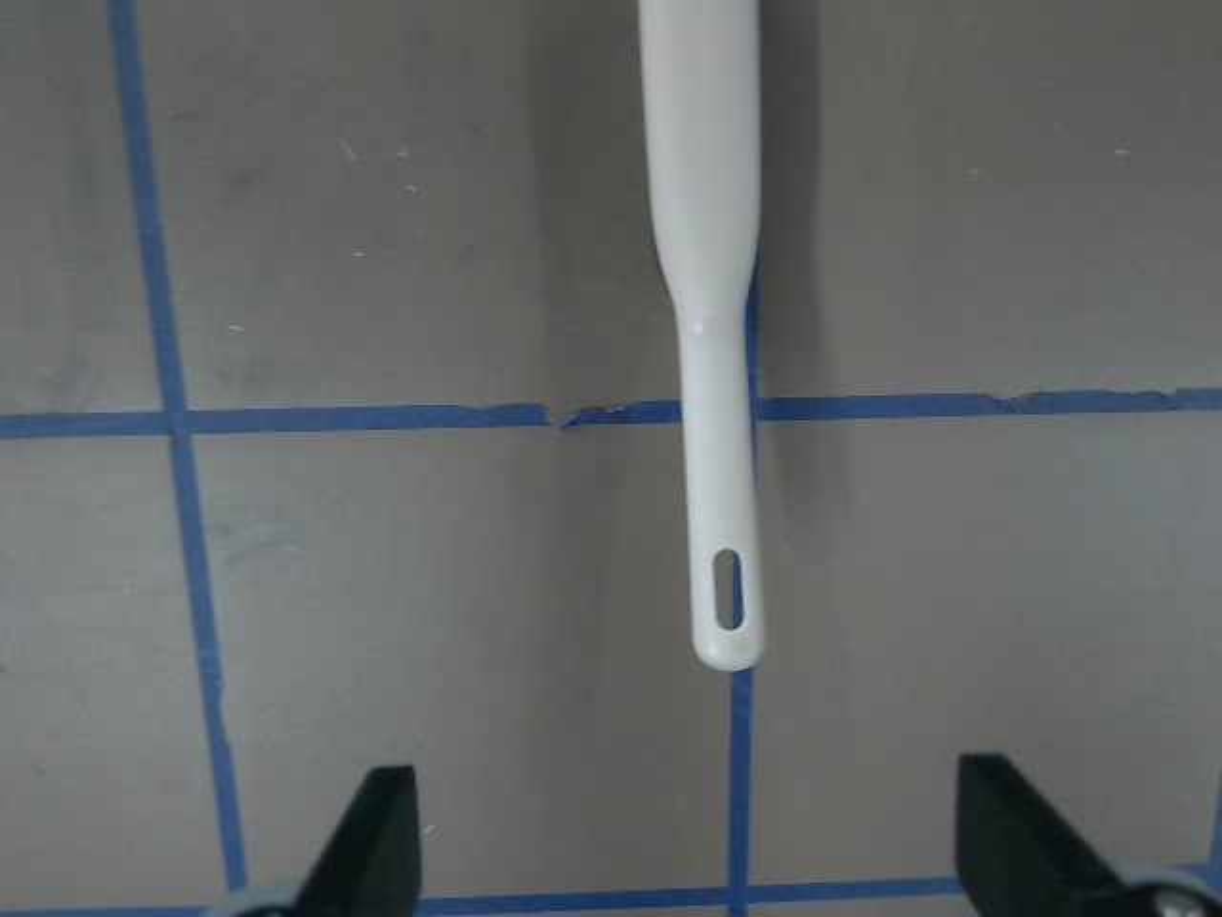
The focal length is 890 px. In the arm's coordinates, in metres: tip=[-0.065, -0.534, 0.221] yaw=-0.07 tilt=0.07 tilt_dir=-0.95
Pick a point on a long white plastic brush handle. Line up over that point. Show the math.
Long white plastic brush handle: at (697, 42)
Spot straight below the gripper: (623, 513)
Error right in the picture ≈ 0.025 m
Error up in the picture ≈ 0.171 m
Picture right, in the arm's axes = (cos(yaw), sin(yaw)) = (cos(-0.07), sin(-0.07)) = (0.998, -0.070)
Picture up, in the arm's axes = (-sin(yaw), cos(yaw)) = (0.070, 0.998)
Move = error right * picture right + error up * picture up = 0.025 * (0.998, -0.070) + 0.171 * (0.070, 0.998) = (0.037, 0.169) m
Target = tip + move = (-0.065, -0.534) + (0.037, 0.169) = (-0.028, -0.365) m
Length of the move = sqrt(0.037^2 + 0.169^2) = 0.173 m
Lined up before the move (within 0.02 m)? 0.173 >= 0.02, so no
